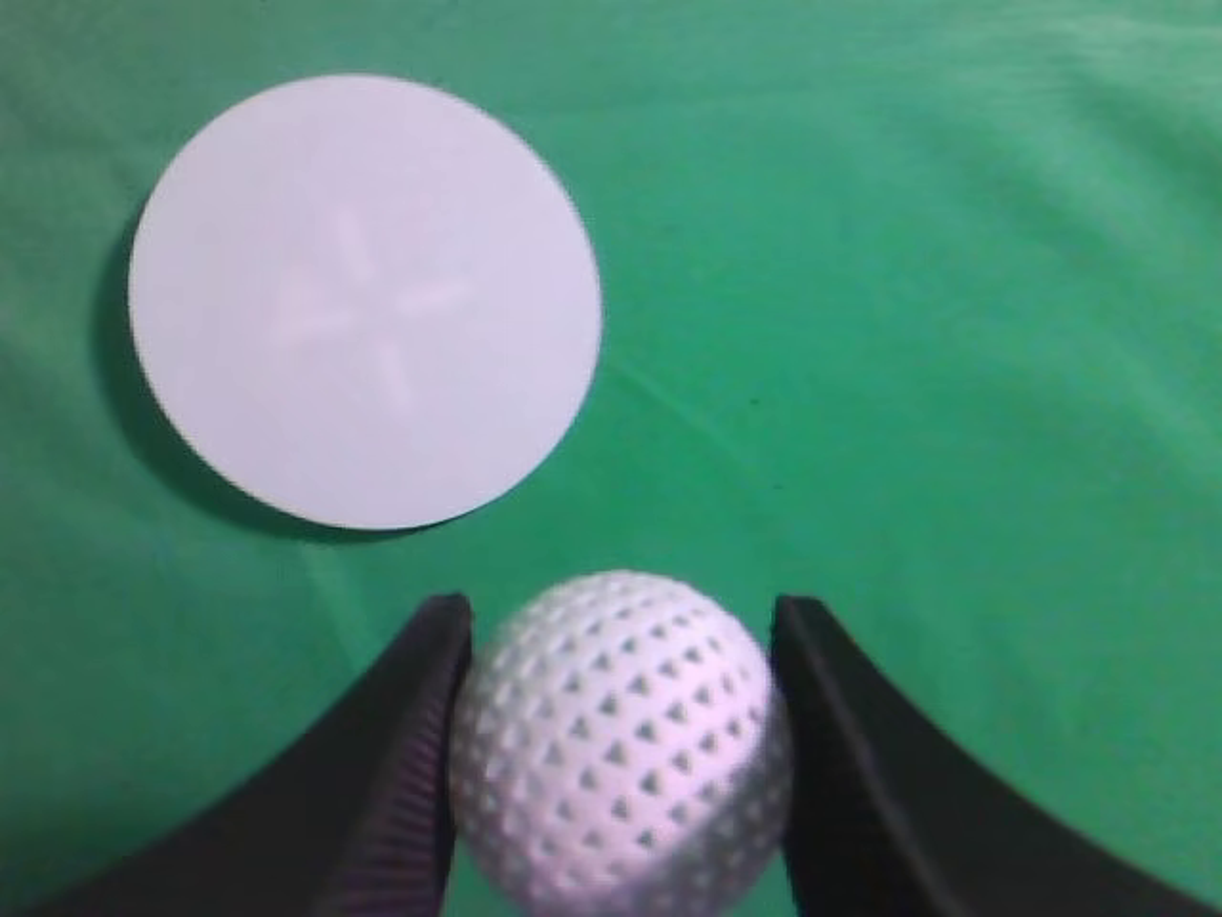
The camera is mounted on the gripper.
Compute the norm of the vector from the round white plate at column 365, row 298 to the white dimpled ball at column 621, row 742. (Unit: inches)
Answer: 7.0 in
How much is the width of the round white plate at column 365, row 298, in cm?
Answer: 12.0 cm
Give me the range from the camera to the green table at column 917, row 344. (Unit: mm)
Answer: 249 mm
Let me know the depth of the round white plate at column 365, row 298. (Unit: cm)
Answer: 24.8 cm
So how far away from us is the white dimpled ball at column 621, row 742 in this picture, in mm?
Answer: 95 mm
